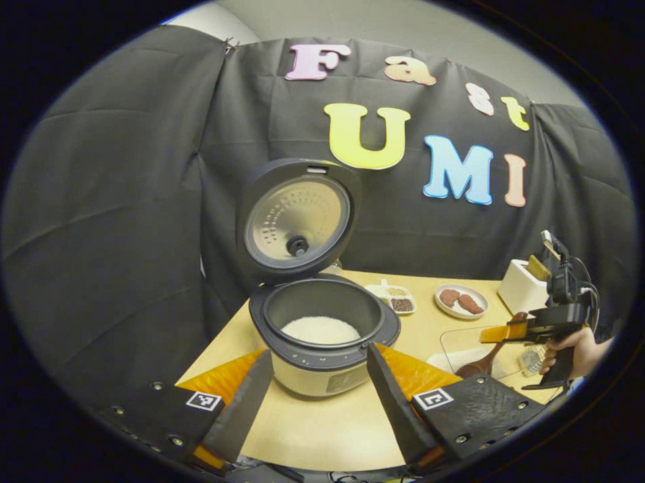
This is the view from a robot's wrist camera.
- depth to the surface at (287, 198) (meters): 0.36
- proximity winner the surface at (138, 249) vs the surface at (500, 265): surface at (138, 249)
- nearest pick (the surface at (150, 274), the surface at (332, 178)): surface at (332, 178)
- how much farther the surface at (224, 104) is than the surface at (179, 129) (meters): 0.09
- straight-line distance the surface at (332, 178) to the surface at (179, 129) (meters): 0.74
